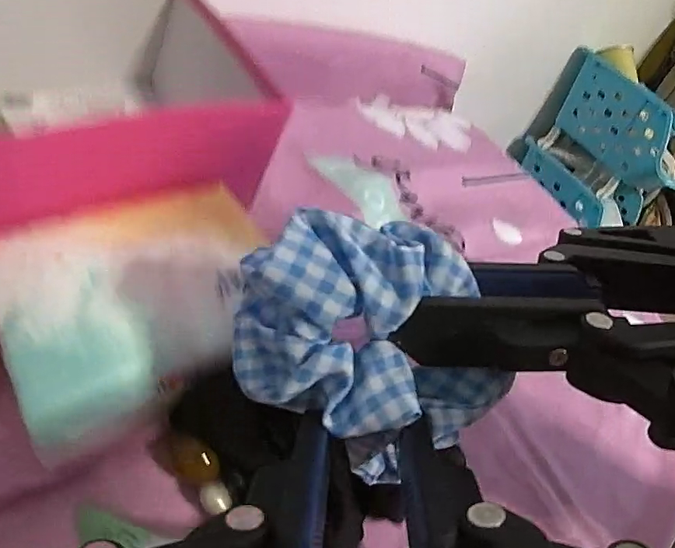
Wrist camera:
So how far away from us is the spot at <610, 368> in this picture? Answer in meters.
0.098 meters
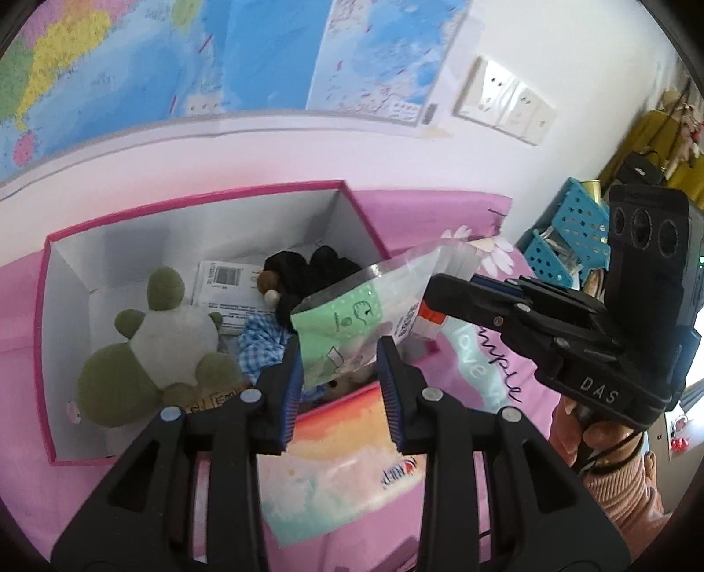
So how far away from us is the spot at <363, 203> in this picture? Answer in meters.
0.314 meters
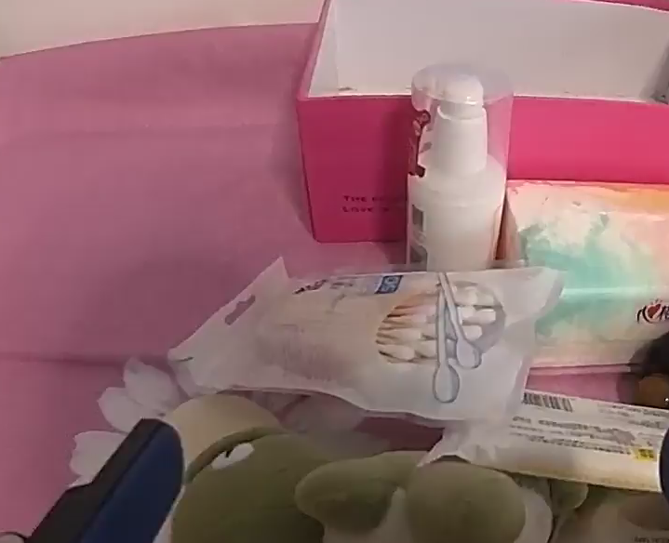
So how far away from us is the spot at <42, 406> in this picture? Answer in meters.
0.251 meters
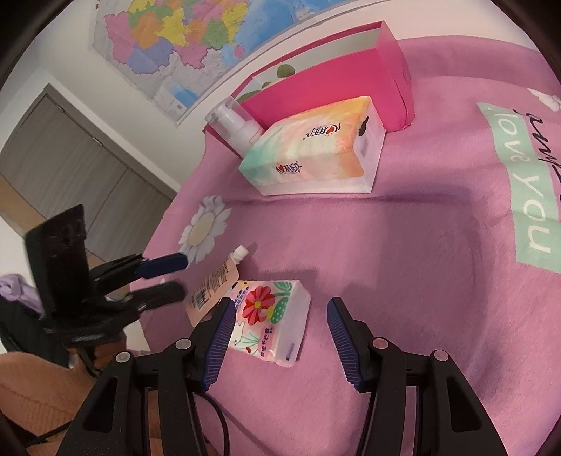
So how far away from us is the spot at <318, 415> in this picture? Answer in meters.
0.100 meters
